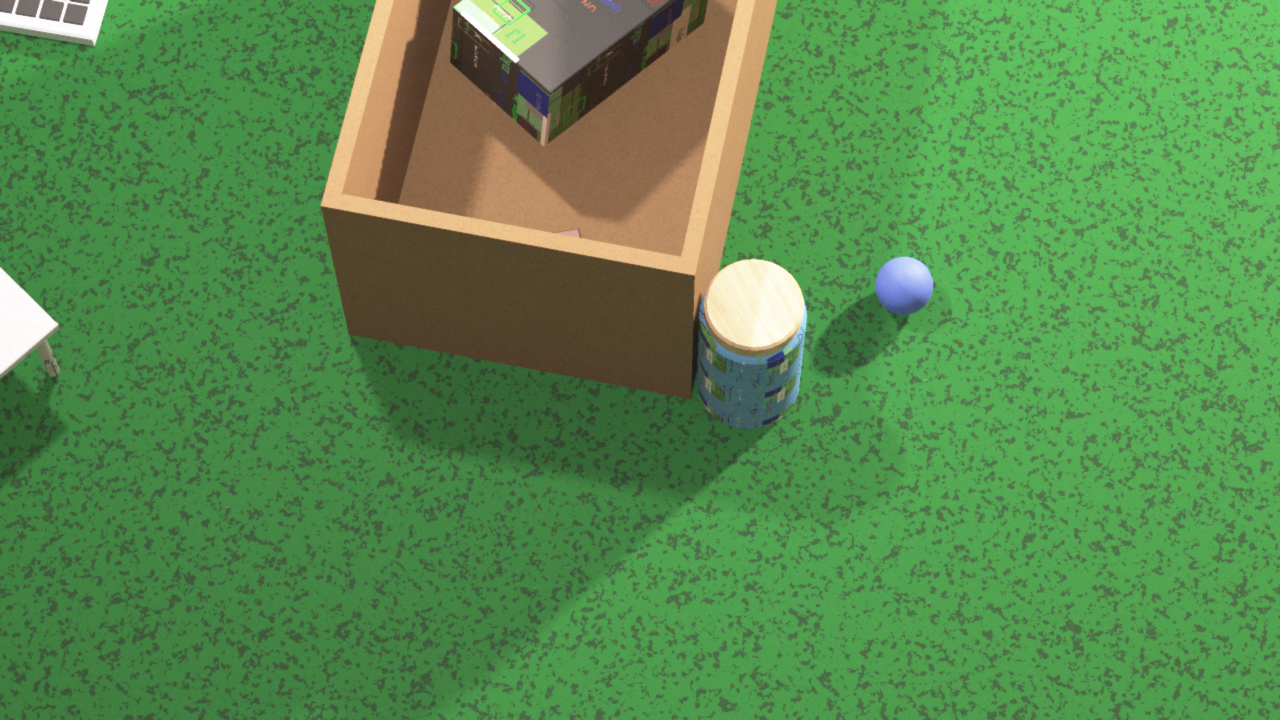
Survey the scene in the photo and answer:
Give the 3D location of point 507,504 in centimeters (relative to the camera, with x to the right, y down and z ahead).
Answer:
(-9.6, 10.5, 233.0)

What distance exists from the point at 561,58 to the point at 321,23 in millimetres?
267

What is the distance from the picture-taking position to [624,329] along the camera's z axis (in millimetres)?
2268

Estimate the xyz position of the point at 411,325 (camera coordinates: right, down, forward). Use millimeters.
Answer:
(-167, -25, 2342)

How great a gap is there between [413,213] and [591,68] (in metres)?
0.213

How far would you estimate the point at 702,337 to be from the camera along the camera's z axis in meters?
2.254

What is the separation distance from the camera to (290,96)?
246.2 centimetres

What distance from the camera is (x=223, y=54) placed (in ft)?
8.124

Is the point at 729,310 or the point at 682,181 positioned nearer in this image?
the point at 729,310

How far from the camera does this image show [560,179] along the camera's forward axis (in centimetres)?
243.0

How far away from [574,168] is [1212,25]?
0.510 metres

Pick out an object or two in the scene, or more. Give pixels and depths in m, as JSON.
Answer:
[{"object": "ball", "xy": [904, 285], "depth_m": 2.353}]

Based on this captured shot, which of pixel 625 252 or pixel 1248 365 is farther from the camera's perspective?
pixel 1248 365

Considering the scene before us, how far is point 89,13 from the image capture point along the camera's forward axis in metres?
2.475

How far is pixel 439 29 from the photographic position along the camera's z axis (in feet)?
8.074

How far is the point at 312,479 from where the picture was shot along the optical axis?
2.338 meters
